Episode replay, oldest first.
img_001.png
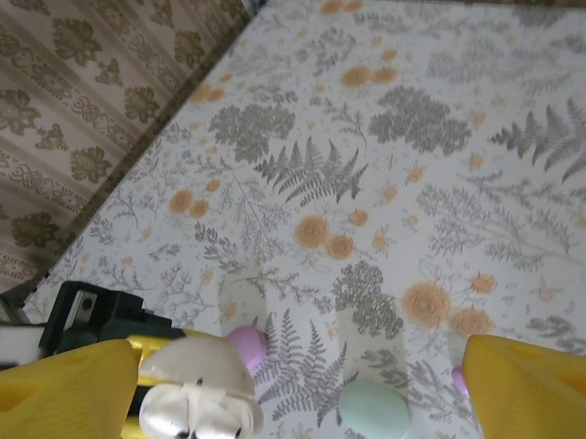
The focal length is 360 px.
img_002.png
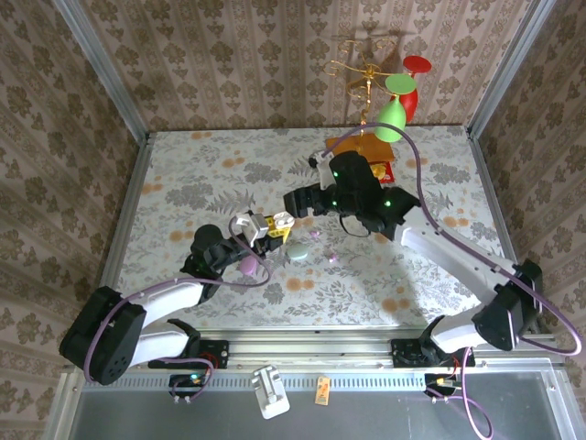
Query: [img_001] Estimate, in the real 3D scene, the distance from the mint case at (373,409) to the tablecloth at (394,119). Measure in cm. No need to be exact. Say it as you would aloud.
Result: Thirty-two centimetres.
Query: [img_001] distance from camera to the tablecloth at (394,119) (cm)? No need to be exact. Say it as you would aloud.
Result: Forty-four centimetres.
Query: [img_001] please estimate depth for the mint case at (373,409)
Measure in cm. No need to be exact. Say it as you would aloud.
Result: Twenty-nine centimetres.
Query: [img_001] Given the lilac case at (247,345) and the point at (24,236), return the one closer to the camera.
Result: The lilac case at (247,345).
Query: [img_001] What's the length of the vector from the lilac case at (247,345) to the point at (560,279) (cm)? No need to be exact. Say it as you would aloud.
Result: Twenty-nine centimetres.
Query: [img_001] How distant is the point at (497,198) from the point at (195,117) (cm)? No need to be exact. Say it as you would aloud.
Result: Forty-seven centimetres.
